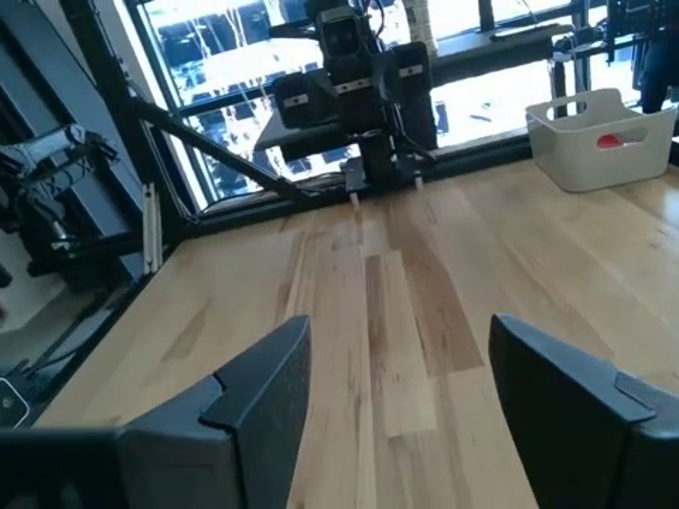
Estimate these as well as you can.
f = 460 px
Does the surface at column 560, row 249 lie beyond 20 centimetres of the camera? -> Yes.
Which has more distance from the camera: the surface at column 202, row 109 or the surface at column 563, row 209? Tell me briefly. -> The surface at column 202, row 109 is deeper.
The surface at column 672, row 284 is how far from the camera? Tell me briefly. -> Depth: 35.5 centimetres.
What is the distance between the camera and the surface at column 596, row 284? Tell me briefly. -> 38.2 centimetres.
